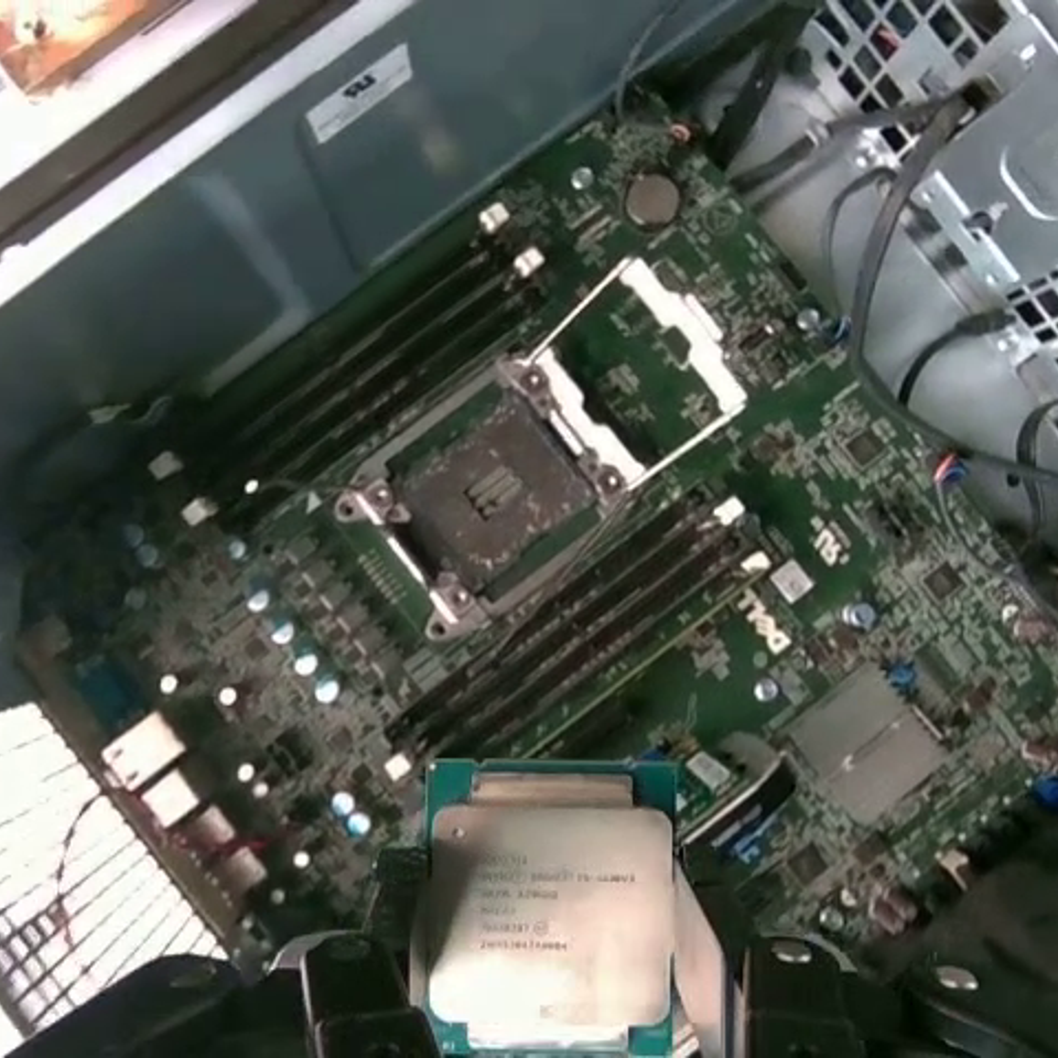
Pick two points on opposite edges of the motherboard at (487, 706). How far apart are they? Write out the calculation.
Physical span: about 29.1 cm
Opposite edges: (241, 882), (889, 421)
Span in the image = sqrt((889 - 241)^2 + (882 - 421)^2) = 795 px
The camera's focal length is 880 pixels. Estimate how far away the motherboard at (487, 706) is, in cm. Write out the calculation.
Distance from the camera = focal length * physical span / span in the image = 880 * 29.1 / 795 = 32.2 cm
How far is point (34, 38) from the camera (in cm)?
33.9
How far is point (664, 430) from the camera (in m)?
0.328
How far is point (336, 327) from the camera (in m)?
0.324
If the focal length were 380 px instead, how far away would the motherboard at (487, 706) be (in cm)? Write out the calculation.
Distance from the camera = focal length * physical span / span in the image = 380 * 29.1 / 795 = 13.9 cm
